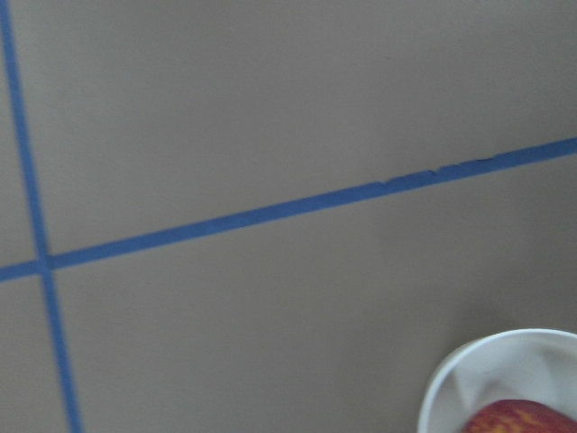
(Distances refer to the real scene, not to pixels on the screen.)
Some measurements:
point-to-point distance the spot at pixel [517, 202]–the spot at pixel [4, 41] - 37.4 cm
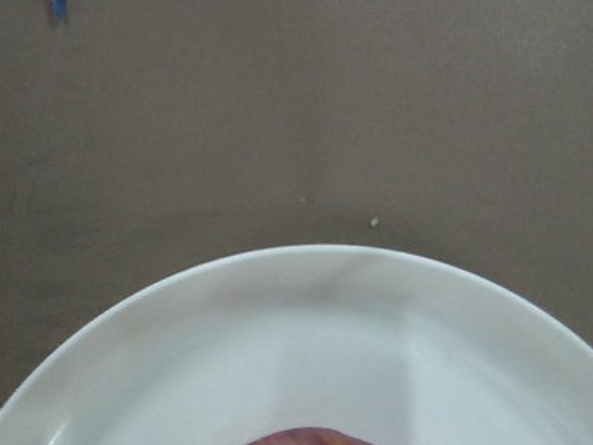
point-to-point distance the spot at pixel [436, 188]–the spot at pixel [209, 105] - 6.6 cm
